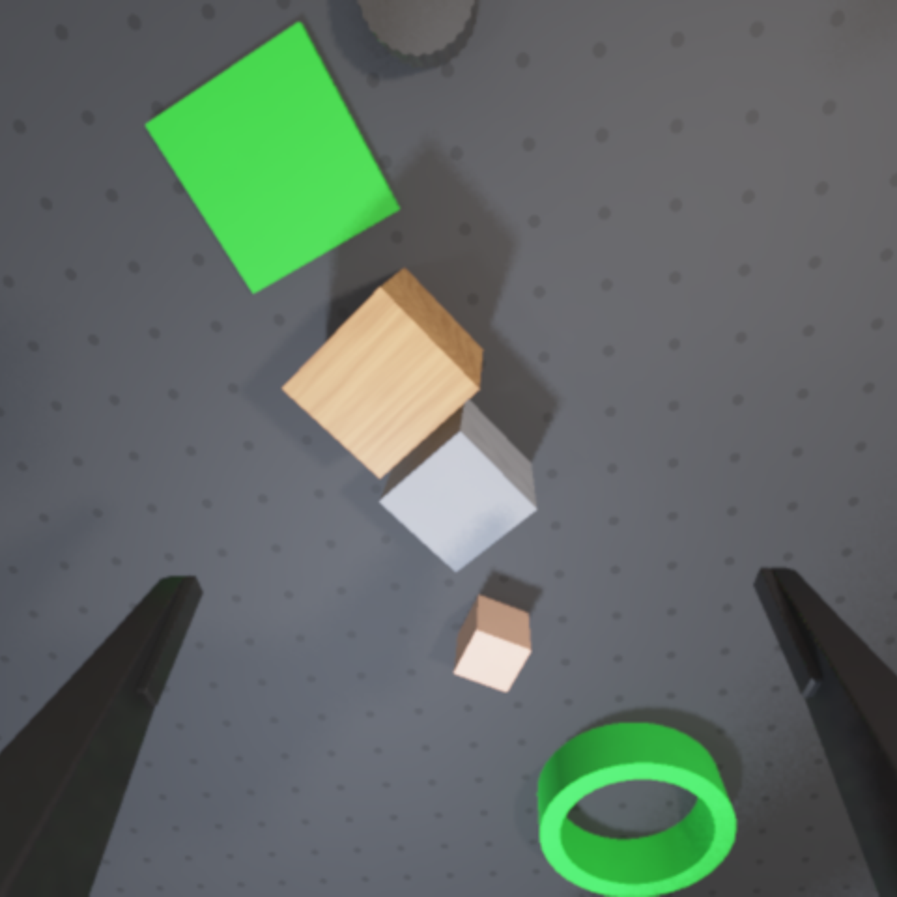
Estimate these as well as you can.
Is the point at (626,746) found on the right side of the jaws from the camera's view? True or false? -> True.
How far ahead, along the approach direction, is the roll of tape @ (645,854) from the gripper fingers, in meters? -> Around 0.041 m.
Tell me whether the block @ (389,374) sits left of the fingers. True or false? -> True.
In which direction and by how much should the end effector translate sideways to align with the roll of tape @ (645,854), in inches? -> 3.5 in right.
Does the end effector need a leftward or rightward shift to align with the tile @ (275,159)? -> Left.
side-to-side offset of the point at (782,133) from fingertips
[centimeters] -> 10.4 cm right.
